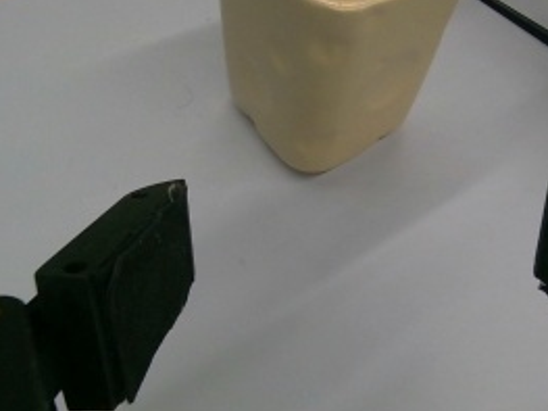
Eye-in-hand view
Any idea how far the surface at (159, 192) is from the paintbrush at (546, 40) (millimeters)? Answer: 322 mm.
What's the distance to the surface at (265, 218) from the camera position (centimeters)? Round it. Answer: 24 cm.
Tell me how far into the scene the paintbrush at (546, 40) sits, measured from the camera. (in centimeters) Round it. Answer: 30 cm.
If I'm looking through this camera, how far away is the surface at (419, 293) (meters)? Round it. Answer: 0.22 m.
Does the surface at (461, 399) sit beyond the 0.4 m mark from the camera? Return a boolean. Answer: False
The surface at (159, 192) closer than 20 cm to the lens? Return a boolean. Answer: True
